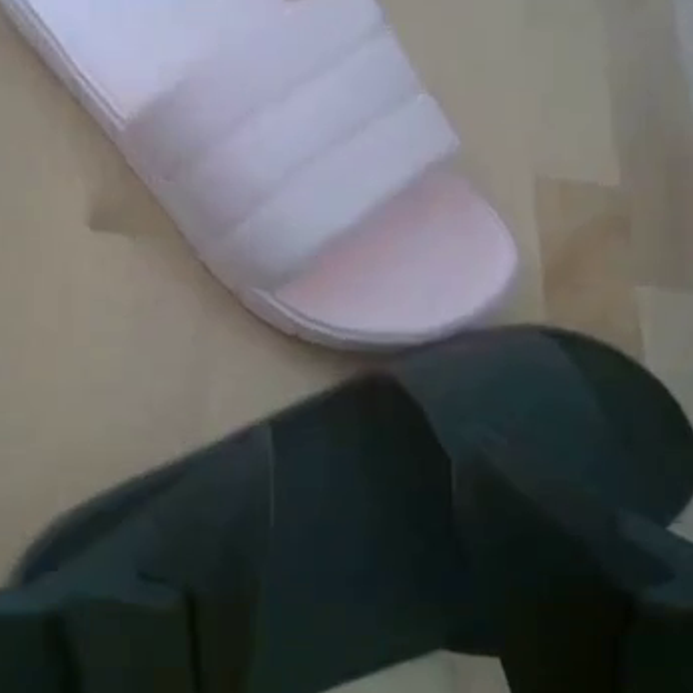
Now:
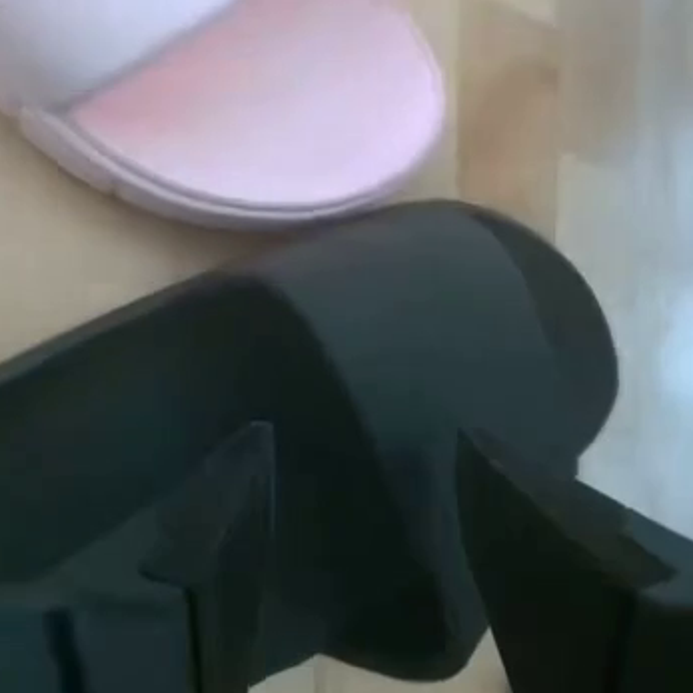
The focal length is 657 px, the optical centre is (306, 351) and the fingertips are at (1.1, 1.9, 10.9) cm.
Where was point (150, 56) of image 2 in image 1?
[323, 249]
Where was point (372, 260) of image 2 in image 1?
[457, 360]
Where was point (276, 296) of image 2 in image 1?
[394, 385]
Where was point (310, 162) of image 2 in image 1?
[419, 304]
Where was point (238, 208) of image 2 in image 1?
[374, 337]
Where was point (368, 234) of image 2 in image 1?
[460, 348]
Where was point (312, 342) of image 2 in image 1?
[416, 410]
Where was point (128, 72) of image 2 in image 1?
[310, 261]
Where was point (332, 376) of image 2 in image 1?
[430, 431]
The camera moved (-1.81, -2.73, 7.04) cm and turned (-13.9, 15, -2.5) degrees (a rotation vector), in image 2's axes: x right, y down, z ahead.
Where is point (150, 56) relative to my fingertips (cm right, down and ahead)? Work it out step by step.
In image 1: (323, 249)
Lens distortion: small, but the point shifts too little to triangulate reliably
Depth ≈ 11.9 cm
Right of the camera = (x − centre x) × depth ÷ focal length = (150 − 306) × 11.9 ÷ 657 = -2.8 cm
Down from the camera = (y − centre y) × depth ÷ focal length = (56 − 351) × 11.9 ÷ 657 = -5.3 cm
From the fingertips = (right, down, depth) − fingertips = (-2.8, -5.3, 11.9) − (1.1, 1.9, 10.9) = (-3.9, -7.2, 1.0) cm
Between the fingers? no
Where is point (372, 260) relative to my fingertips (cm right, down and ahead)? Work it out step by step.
In image 1: (457, 360)
Lens distortion: small
Corrected for the turn = (457, 360) rotated by (13.9, -15, 2.5) degrees = (286, 202)
Parallax in x = 286 − 372 = -86 px
Pixels from centre = 286 − 306 = -20 px
Depth = (focal length × move right − pixels from centre × move ahead) ÷ parallax = (657 × (-1.81) − (-20) × 7.04) ÷ (-86) = (-1189.17 − (-140.8)) ÷ (-86) = -1048.37 ÷ (-86) = 12.2 cm
Right of the camera = (x − centre x) × depth ÷ focal length = (372 − 306) × 12.2 ÷ 657 = 1.2 cm
Down from the camera = (y − centre y) × depth ÷ focal length = (260 − 351) × 12.2 ÷ 657 = -1.7 cm
From the fingertips = (right, down, depth) − fingertips = (1.2, -1.7, 12.2) − (1.1, 1.9, 10.9) = (0.1, -3.6, 1.3) cm
Between the fingers? no
